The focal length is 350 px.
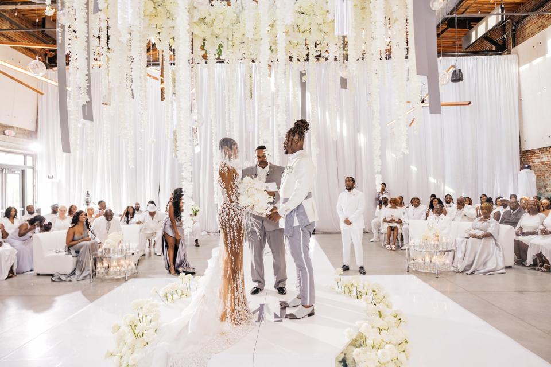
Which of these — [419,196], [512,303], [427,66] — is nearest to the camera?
[427,66]

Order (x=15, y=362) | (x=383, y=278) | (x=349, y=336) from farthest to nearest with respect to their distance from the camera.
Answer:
(x=383, y=278)
(x=15, y=362)
(x=349, y=336)

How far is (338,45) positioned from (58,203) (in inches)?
478

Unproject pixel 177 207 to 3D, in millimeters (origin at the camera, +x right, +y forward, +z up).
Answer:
(-1605, 5750, -388)

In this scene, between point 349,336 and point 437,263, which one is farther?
point 437,263

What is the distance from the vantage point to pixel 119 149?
1151 cm

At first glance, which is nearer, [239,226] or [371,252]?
[239,226]

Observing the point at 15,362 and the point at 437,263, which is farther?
the point at 437,263

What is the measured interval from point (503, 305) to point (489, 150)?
8.74 m

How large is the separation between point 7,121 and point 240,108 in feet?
22.0

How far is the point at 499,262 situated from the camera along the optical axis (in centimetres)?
568

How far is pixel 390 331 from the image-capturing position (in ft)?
7.54

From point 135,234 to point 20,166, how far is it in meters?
6.46

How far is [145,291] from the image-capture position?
476cm

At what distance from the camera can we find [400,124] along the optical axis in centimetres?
180

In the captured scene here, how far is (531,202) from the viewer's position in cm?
647

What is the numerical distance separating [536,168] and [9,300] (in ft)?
41.9

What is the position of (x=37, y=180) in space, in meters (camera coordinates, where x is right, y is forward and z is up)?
(-7.81, 11.55, 0.10)

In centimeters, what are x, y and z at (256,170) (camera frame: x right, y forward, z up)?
(-23, 415, 15)

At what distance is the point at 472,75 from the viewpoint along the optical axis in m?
11.5

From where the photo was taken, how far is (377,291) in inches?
127

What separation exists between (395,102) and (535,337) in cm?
283

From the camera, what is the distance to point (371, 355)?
2.08 meters
